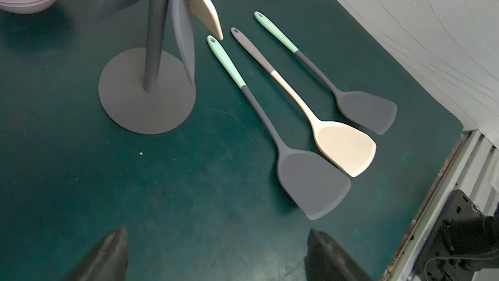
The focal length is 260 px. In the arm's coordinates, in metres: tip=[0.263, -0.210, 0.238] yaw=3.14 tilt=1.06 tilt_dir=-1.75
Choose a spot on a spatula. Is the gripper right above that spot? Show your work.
Spatula: pixel (313, 182)
Going straight down, the gripper lands at: (156, 265)
Offset right in the image ≈ 0.203 m
Offset up in the image ≈ 0.092 m
Image right, in the arm's axes = (cos(yaw), sin(yaw)) = (cos(3.14), sin(3.14)) = (-1.000, 0.002)
Image up, in the arm's axes = (-sin(yaw), cos(yaw)) = (-0.002, -1.000)
Move = offset right × image right + offset up × image up = 0.203 × (-1.000, 0.002) + 0.092 × (-0.002, -1.000) = (-0.203, -0.092) m
Goal = tip + move = (0.263, -0.210) + (-0.203, -0.092) = (0.060, -0.302) m
Length of the move = √((-0.203)² + (-0.092)²) = 0.223 m
Lined up (within 0.02 m)? 0.223 ≥ 0.02, so no
